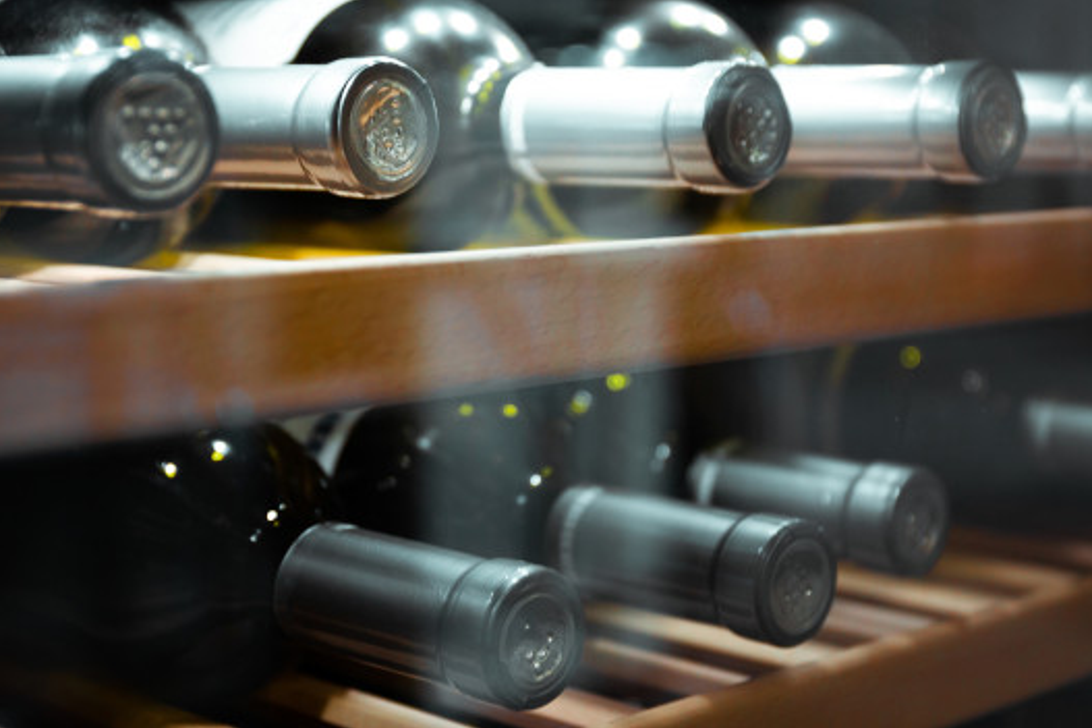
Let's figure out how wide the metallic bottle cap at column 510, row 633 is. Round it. 3 centimeters
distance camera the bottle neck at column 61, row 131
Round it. 42 centimeters
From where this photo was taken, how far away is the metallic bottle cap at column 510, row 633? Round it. 51 centimeters
